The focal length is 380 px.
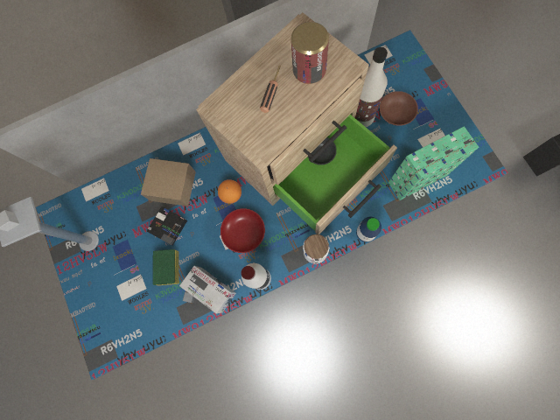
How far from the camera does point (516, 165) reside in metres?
2.019

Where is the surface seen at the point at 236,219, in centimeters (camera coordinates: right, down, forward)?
(-12.4, 2.6, 108.7)

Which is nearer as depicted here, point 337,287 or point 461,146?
point 461,146

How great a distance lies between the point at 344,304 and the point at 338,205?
1.109 metres

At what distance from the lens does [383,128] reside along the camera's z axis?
1.130m

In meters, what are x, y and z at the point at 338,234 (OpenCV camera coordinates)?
(0.164, 0.068, 1.065)

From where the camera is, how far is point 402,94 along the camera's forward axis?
1.125 meters

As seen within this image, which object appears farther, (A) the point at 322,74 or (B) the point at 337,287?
(B) the point at 337,287

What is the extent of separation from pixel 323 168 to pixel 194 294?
49.7 cm

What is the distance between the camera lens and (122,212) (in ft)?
3.689

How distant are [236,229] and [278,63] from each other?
0.467 m

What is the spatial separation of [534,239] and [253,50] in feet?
5.509

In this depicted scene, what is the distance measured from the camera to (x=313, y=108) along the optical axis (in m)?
0.819

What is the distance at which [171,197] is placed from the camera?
1048 millimetres

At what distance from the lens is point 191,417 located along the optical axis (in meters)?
1.840

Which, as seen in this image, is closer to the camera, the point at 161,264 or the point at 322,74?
the point at 322,74

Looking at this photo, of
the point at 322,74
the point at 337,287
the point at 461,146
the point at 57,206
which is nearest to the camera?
the point at 322,74

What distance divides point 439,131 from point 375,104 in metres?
0.245

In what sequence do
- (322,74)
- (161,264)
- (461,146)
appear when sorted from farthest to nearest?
(161,264) → (461,146) → (322,74)

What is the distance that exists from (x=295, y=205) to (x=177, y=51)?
0.588 metres

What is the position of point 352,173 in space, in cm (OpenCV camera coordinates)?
(20.6, -10.4, 108.2)

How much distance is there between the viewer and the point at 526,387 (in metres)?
1.772

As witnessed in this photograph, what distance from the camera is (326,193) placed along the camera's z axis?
3.522ft
